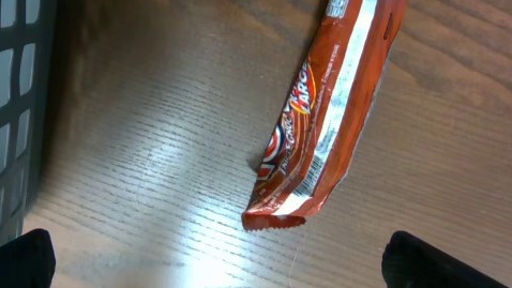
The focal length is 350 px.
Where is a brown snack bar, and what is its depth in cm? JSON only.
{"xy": [306, 158], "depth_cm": 20.7}
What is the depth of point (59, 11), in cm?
21.8
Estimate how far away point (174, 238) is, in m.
0.266
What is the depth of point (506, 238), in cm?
24.8
